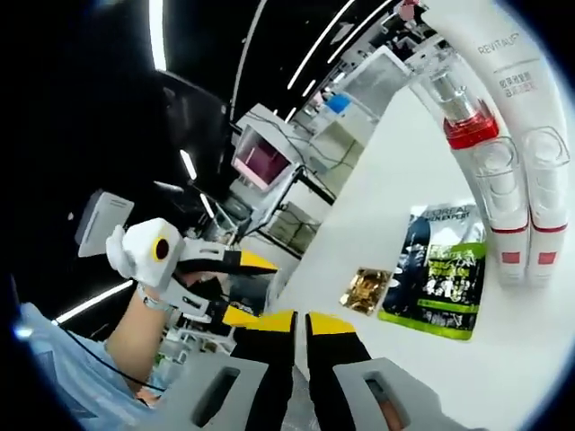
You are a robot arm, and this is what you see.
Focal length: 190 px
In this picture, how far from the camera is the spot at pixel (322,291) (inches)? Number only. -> 12.4
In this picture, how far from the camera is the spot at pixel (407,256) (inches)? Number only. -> 8.0
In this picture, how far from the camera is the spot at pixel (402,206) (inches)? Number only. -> 10.6
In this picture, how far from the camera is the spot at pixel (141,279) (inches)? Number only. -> 5.7
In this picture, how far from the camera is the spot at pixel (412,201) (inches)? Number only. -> 10.0
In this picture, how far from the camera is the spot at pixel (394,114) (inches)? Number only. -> 21.6
